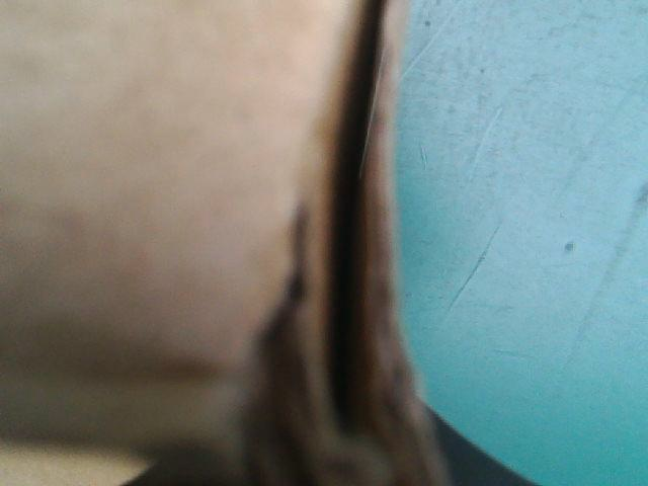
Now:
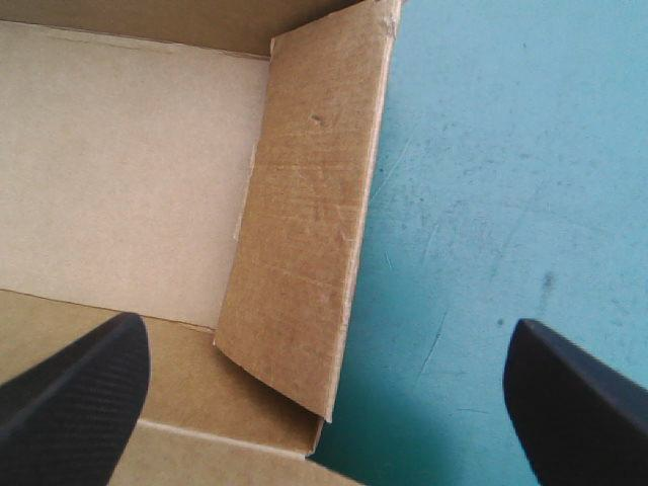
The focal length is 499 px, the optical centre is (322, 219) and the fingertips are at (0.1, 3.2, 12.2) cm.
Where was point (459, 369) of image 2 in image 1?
[504, 302]
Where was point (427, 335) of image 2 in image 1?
[467, 258]
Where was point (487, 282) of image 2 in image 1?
[559, 193]
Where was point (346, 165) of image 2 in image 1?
out of view
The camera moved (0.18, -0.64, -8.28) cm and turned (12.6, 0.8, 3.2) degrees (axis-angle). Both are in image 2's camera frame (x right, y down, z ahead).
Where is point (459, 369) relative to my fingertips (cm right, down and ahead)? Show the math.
In image 1: (504, 302)
Lens distortion: small
Without the rotation = (504, 302) rotated by (-12.6, -0.8, -3.2) degrees = (515, 409)
Parallax in x = 515 - 459 = 56 px
Pixels from centre = 515 - 322 = 193 px
Depth = (focal length * move right - pixels from centre * move ahead) / parallax = (499 * 0.18 - 193 * (-8.28)) / 56 = (89.82 - (-1598.04)) / 56 = 1687.86 / 56 = 30.1 cm
Right of the camera = (x - centre x) * depth / focal length = (459 - 322) * 30.1 / 499 = 8.3 cm
Down from the camera = (y - centre y) * depth / focal length = (369 - 219) * 30.1 / 499 = 9.0 cm
Offset = (right, down, depth) - fingertips = (8.3, 9.0, 30.1) - (0.1, 3.2, 12.2) = (8.2, 5.8, 17.9) cm
Between the fingers? no
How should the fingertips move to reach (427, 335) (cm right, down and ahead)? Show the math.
In image 1: (467, 258)
Lens distortion: small
Without the rotation = (467, 258) rotated by (-12.6, -0.8, -3.2) degrees = (470, 363)
Parallax in x = 470 - 427 = 43 px
Pixels from centre = 470 - 322 = 148 px
Depth = (focal length * move right - pixels from centre * move ahead) / parallax = (499 * 0.18 - 148 * (-8.28)) / 43 = (89.82 - (-1225.44)) / 43 = 1315.26 / 43 = 30.6 cm
Right of the camera = (x - centre x) * depth / focal length = (427 - 322) * 30.6 / 499 = 6.4 cm
Down from the camera = (y - centre y) * depth / focal length = (335 - 219) * 30.6 / 499 = 7.1 cm
Offset = (right, down, depth) - fingertips = (6.4, 7.1, 30.6) - (0.1, 3.2, 12.2) = (6.3, 3.9, 18.4) cm
Between the fingers? no
